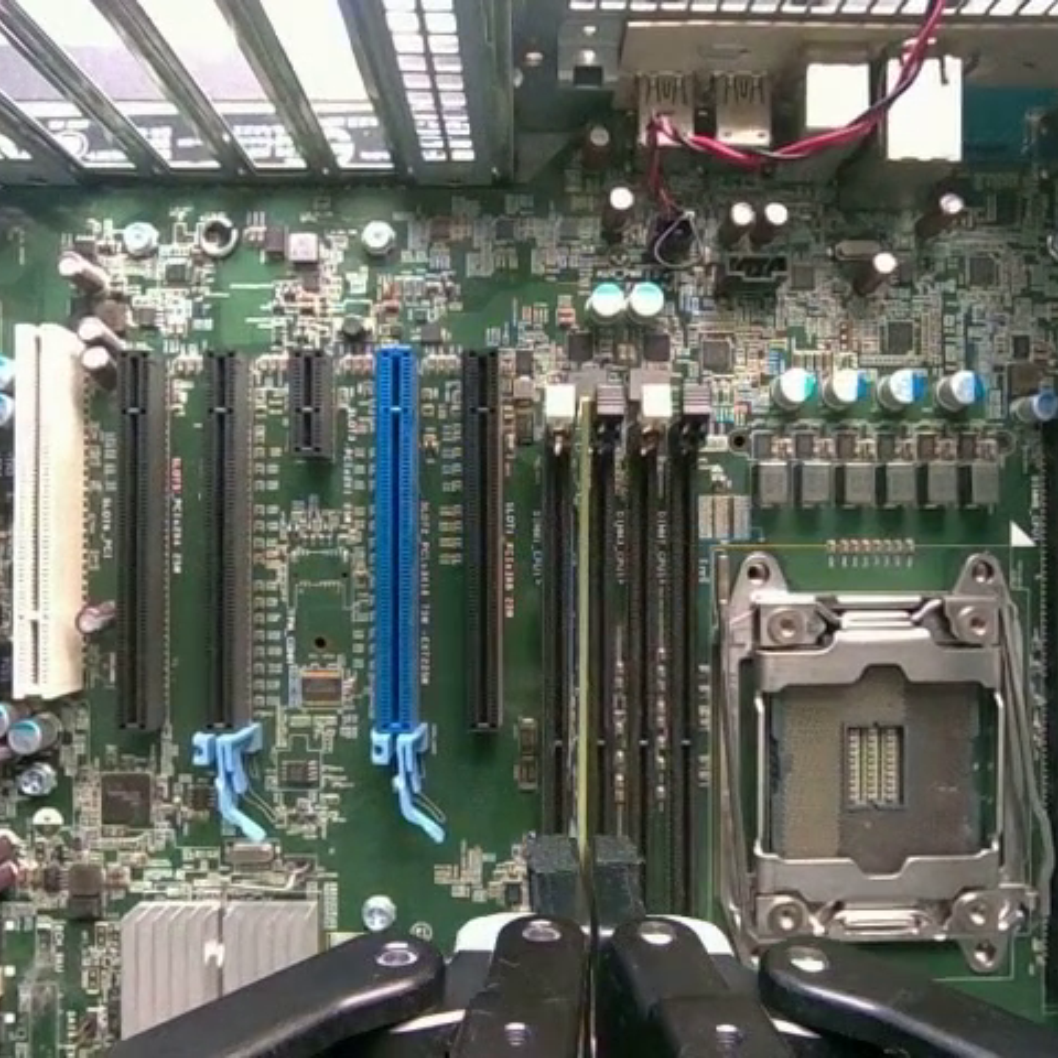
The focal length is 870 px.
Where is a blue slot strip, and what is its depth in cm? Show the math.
Location: (400, 737)
Opposite edges: (380, 349), (409, 820)
Size in pixels = sqrt((409 - 380)**2 + (820 - 349)**2) = 472 px
Real size ~ 11.0 cm
Distance from the camera = focal length * real size / size in pixels = 870 * 11.0 / 472 = 20.3 cm
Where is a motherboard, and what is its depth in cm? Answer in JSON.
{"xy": [415, 530], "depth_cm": 21.2}
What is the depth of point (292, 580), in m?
0.214
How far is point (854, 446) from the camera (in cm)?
21.6
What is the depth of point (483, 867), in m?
0.214
